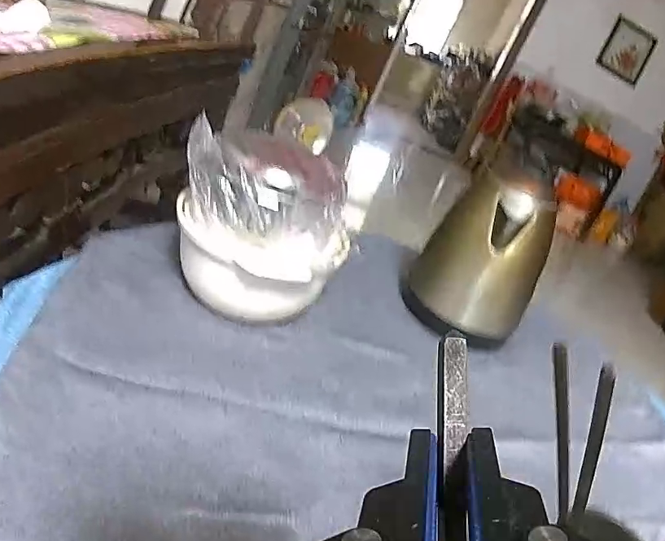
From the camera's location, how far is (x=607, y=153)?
3562 mm

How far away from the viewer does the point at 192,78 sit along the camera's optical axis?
2.210 feet

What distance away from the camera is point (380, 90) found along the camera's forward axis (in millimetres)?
4597

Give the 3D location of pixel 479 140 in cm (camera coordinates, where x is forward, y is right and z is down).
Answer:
(432.6, 130.2, -120.7)

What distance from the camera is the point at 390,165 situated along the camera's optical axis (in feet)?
11.585

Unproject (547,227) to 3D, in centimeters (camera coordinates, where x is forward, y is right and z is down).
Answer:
(55.8, 25.4, -5.4)

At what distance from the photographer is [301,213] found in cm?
45.5

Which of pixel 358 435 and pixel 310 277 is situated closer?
pixel 358 435

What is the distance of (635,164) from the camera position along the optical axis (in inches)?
163.74

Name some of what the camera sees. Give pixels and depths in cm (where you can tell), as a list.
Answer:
- gold kettle (483,261): 55.0 cm
- grey-clothed round table (158,448): 33.5 cm
- cup (599,533)
- flat metal utensil handle (454,384): 12.9 cm

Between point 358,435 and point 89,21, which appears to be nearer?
point 358,435

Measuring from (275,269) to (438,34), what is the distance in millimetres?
4569

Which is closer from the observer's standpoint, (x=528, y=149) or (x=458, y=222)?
(x=458, y=222)

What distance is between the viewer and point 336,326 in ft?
1.797

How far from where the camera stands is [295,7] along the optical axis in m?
2.524

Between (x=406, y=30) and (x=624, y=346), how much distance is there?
338.0 centimetres

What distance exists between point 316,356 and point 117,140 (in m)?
0.347

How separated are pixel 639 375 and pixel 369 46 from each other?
11.651ft
